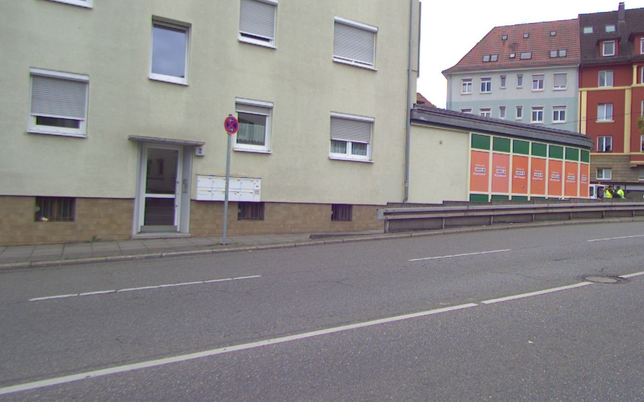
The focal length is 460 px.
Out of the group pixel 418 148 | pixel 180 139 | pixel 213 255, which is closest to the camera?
pixel 213 255

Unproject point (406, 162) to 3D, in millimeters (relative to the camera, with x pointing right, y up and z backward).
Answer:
(2880, 1272, -15410)

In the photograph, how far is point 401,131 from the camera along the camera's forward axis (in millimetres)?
15331

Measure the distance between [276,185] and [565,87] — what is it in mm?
43845

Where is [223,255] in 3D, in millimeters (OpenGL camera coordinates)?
(-1978, -1042, -9517)

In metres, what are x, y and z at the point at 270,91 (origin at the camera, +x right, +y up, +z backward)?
(-1.44, 3.01, -13.15)

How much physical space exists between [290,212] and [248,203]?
1576 millimetres

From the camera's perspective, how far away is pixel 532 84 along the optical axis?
51092mm

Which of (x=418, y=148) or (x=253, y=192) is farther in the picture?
(x=418, y=148)

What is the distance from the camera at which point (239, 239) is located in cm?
1107

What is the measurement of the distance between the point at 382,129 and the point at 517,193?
280 inches

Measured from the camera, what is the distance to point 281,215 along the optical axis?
44.3ft

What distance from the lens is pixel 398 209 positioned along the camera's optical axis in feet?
43.1

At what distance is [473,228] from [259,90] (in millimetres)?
7501

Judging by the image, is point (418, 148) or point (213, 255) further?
point (418, 148)

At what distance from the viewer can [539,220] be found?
1535 cm

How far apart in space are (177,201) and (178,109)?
233cm

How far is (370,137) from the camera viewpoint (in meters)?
14.9

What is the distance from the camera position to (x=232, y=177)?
12.6m

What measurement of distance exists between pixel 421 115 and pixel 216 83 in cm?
696

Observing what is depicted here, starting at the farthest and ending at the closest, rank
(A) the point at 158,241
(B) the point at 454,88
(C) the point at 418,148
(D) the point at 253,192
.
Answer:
(B) the point at 454,88 → (C) the point at 418,148 → (D) the point at 253,192 → (A) the point at 158,241

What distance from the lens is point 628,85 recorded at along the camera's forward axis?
42.9 metres

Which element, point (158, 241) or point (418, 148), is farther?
point (418, 148)
